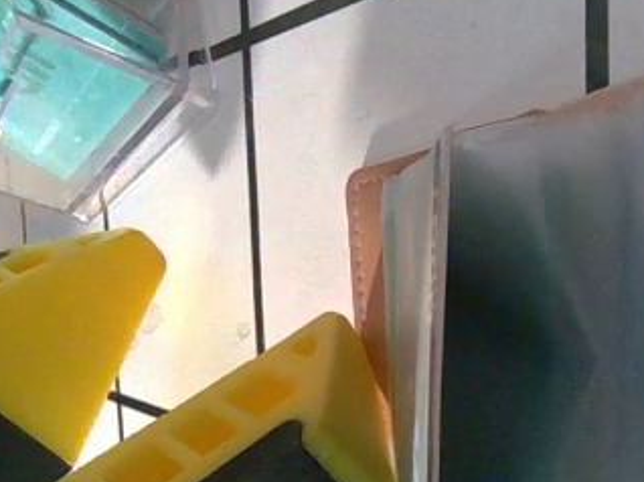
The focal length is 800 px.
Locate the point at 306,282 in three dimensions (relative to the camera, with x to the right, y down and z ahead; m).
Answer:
(-0.003, 0.010, 0.180)

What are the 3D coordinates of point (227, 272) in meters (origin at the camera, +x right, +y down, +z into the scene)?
(-0.024, 0.009, 0.210)

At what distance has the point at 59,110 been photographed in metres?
0.234

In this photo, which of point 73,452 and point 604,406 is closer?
point 604,406

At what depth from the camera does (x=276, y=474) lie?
0.116 m

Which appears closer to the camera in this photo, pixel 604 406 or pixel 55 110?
pixel 604 406

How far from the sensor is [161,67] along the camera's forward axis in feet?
0.686

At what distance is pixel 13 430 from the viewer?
199 mm

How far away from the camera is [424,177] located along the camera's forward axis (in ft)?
0.450

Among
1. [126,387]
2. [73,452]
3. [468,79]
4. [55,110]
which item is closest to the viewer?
[468,79]

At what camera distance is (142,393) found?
0.858 feet

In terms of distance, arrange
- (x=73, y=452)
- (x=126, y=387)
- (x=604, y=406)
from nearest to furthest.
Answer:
(x=604, y=406)
(x=73, y=452)
(x=126, y=387)

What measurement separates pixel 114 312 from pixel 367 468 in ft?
0.343

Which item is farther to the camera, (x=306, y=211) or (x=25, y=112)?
(x=25, y=112)

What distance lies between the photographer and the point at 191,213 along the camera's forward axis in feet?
0.741

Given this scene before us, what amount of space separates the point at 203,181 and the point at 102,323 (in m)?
0.046

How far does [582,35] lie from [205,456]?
84mm

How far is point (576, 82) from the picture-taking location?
11.9 cm

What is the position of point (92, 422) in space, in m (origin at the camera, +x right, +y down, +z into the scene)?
(-0.060, 0.048, 0.212)

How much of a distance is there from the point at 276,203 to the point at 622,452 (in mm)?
106

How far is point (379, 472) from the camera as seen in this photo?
13.1cm

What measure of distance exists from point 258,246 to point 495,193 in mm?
85
